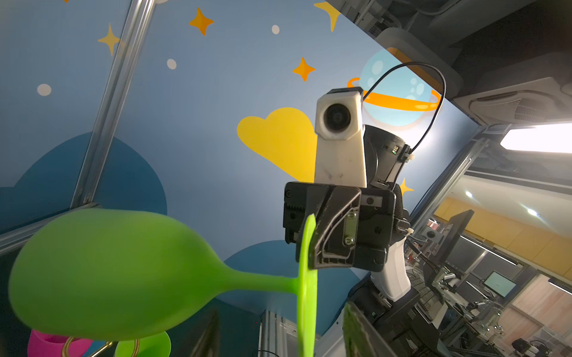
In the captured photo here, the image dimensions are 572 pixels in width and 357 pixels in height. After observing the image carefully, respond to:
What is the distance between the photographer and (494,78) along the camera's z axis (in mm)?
1939

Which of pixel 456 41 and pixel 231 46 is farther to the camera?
pixel 456 41

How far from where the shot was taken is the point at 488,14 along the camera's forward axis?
5.430ft

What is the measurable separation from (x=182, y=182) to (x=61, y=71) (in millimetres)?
338

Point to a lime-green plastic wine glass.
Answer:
(108, 271)

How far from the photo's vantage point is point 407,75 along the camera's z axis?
600 millimetres

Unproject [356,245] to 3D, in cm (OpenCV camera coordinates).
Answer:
(6.8, 4.0, 18.2)

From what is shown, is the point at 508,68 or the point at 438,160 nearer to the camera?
the point at 438,160

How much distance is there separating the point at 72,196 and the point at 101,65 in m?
0.373

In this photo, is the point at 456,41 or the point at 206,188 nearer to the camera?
the point at 206,188

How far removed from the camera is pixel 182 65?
564mm

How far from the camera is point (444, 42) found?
81.83 inches

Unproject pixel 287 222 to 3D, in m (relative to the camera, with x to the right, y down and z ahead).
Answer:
(0.006, 0.022, 0.199)

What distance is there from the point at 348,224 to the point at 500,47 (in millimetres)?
3134

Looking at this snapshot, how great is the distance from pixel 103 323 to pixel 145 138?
0.644 m

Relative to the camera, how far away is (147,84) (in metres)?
0.573

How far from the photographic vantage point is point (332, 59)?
1.893ft

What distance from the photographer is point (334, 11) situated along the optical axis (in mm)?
547
